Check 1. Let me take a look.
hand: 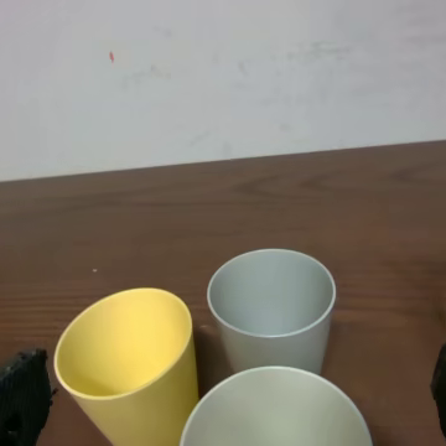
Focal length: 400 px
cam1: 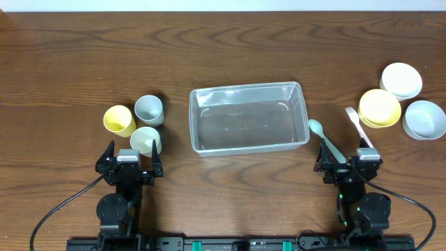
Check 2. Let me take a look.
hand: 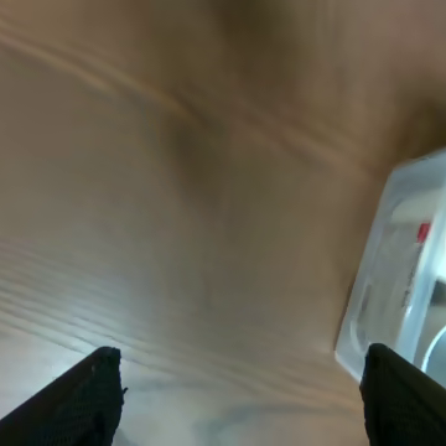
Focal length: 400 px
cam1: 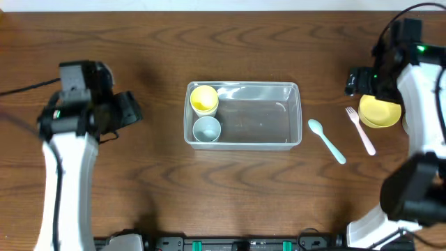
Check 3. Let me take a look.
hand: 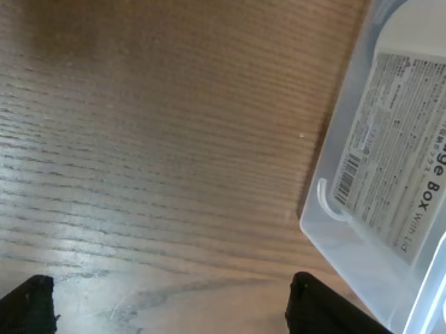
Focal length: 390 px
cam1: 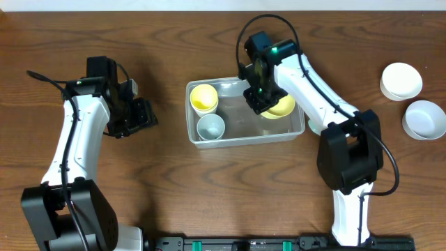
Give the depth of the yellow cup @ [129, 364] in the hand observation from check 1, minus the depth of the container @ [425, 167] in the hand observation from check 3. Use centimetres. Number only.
12.4
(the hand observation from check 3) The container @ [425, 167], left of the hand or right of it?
right
